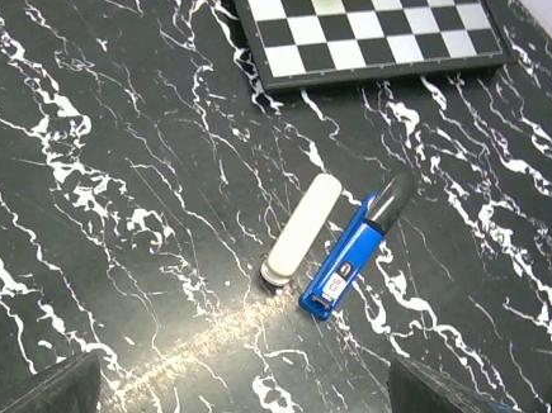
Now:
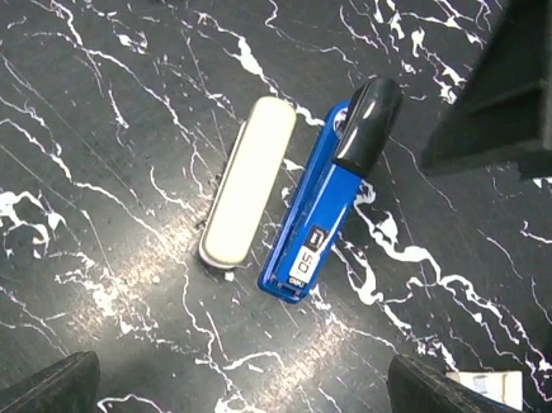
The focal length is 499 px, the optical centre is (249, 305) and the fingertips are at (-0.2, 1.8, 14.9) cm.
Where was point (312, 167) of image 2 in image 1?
[349, 229]
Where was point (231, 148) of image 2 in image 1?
[294, 208]
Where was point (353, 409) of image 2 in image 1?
[356, 408]
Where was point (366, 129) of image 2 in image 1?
[390, 207]
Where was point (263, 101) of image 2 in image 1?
[320, 176]
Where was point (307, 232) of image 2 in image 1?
[339, 263]
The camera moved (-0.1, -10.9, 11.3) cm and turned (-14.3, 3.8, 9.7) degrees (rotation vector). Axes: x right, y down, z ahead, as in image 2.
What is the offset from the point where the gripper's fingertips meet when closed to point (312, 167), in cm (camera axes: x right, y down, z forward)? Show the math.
Same point in image 1: (349, 229)
Lens distortion: small
Without the rotation = (349, 229) rotated by (14.3, -3.8, -9.7) degrees = (295, 81)
Shift in y = 81 − 167 = -86 px
Pixels from centre = 81 − 305 = -224 px
Depth = (focal length × move down − pixels from centre × move ahead) ÷ shift = (499 × (-10.9) − (-224) × 11.3) ÷ (-86) = (-5439.1 − (-2531.2)) ÷ (-86) = -2907.9 ÷ (-86) = 33.8 cm
Right of the camera = (x − centre x) × depth ÷ focal length = (312 − 249) × 33.8 ÷ 499 = 4.3 cm
Down from the camera = (y − centre y) × depth ÷ focal length = (167 − 305) × 33.8 ÷ 499 = -9.3 cm
Offset = (right, down, depth) − fingertips = (4.3, -9.3, 33.8) − (-0.2, 1.8, 14.9) = (4.5, -11.1, 18.9) cm
Between the fingers? no
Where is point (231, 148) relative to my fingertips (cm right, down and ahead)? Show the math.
Same point in image 1: (294, 208)
Lens distortion: small
Without the rotation = (294, 208) rotated by (14.3, -3.8, -9.7) degrees = (234, 66)
Shift in y = 66 − 148 = -82 px
Pixels from centre = 66 − 305 = -239 px
Depth = (focal length × move down − pixels from centre × move ahead) ÷ shift = (499 × (-10.9) − (-239) × 11.3) ÷ (-82) = (-5439.1 − (-2700.7)) ÷ (-82) = -2738.4 ÷ (-82) = 33.4 cm
Right of the camera = (x − centre x) × depth ÷ focal length = (231 − 249) × 33.4 ÷ 499 = -1.2 cm
Down from the camera = (y − centre y) × depth ÷ focal length = (148 − 305) × 33.4 ÷ 499 = -10.5 cm
Offset = (right, down, depth) − fingertips = (-1.2, -10.5, 33.4) − (-0.2, 1.8, 14.9) = (-1.0, -12.3, 18.5) cm
Between the fingers? no
